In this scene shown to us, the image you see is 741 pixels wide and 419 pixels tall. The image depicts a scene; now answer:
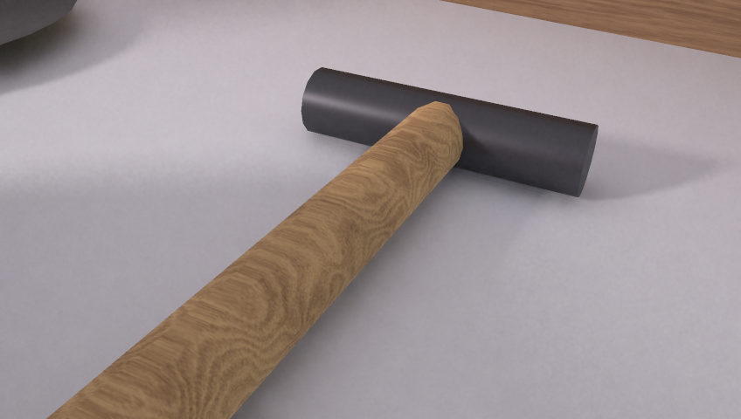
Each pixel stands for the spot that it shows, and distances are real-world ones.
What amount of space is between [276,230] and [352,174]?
0.036 meters

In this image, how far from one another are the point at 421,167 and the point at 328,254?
0.198 ft

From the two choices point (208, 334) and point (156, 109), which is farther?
point (156, 109)

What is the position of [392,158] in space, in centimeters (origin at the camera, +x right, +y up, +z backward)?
(0.7, 1.6, -21.8)

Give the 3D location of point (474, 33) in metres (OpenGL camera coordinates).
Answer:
(0.065, 0.109, -0.438)

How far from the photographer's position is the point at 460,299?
0.199m

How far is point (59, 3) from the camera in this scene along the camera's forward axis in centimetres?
39.1

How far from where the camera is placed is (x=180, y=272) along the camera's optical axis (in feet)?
0.667

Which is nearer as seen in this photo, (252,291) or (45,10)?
(252,291)

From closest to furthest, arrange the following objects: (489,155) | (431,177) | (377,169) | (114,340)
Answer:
(114,340) → (377,169) → (431,177) → (489,155)

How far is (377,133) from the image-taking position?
0.270 m

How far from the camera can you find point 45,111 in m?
0.299

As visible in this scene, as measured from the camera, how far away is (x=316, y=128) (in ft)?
0.931

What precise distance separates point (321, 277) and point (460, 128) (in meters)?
0.104

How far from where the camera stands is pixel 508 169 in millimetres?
253

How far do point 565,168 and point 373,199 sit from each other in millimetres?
80

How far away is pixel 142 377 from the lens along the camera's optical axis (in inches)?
5.15
